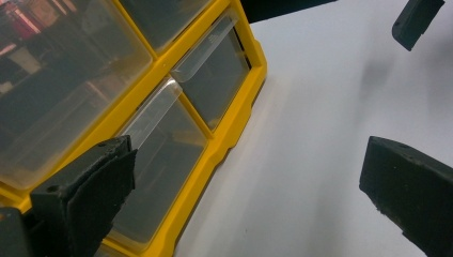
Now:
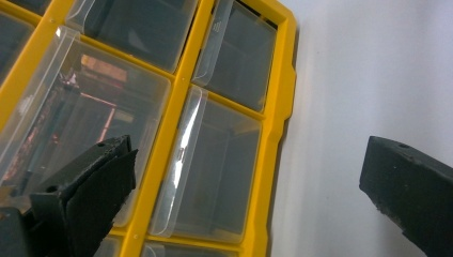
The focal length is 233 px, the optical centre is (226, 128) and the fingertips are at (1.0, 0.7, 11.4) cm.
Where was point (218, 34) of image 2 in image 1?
[210, 45]
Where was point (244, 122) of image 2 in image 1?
[190, 133]
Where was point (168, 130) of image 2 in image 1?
[126, 105]
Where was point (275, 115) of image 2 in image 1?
[224, 139]
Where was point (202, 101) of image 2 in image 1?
[172, 95]
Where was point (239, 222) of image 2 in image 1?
[149, 231]
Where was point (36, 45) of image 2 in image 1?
out of view
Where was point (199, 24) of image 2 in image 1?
[199, 26]
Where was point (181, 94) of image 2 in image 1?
[156, 77]
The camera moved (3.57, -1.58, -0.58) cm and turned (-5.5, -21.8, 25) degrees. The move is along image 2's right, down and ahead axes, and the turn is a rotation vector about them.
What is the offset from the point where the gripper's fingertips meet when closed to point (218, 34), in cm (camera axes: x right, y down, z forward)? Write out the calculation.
Same point in image 1: (210, 45)
Lens distortion: small
Without the rotation = (210, 45) rotated by (5.5, 21.8, -25) degrees = (258, 13)
Parallax in x = 258 - 218 = 40 px
Pixels from centre = 258 - 226 = 32 px
Depth = (focal length * move right - pixels from centre * move ahead) / parallax = (233 * 3.57 - 32 * (-0.58)) / 40 = (831.81 - (-18.56)) / 40 = 850.37 / 40 = 21.3 cm
Right of the camera = (x - centre x) * depth / focal length = (218 - 226) * 21.3 / 233 = -0.7 cm
Down from the camera = (y - centre y) * depth / focal length = (34 - 128) * 21.3 / 233 = -8.6 cm
Offset = (right, down, depth) - fingertips = (-0.7, -8.6, 21.3) - (1.0, 0.7, 11.4) = (-1.7, -9.3, 9.9) cm
Between the fingers? no
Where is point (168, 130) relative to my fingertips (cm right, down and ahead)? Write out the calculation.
Same point in image 1: (126, 105)
Lens distortion: small
Without the rotation = (126, 105) rotated by (5.5, 21.8, -25) degrees = (212, 108)
Parallax in x = 212 - 168 = 44 px
Pixels from centre = 212 - 226 = -14 px
Depth = (focal length * move right - pixels from centre * move ahead) / parallax = (233 * 3.57 - (-14) * (-0.58)) / 44 = (831.81 - 8.12) / 44 = 823.69 / 44 = 18.7 cm
Right of the camera = (x - centre x) * depth / focal length = (168 - 226) * 18.7 / 233 = -4.7 cm
Down from the camera = (y - centre y) * depth / focal length = (130 - 128) * 18.7 / 233 = 0.2 cm
Offset = (right, down, depth) - fingertips = (-4.7, 0.2, 18.7) - (1.0, 0.7, 11.4) = (-5.7, -0.5, 7.3) cm
Between the fingers? no
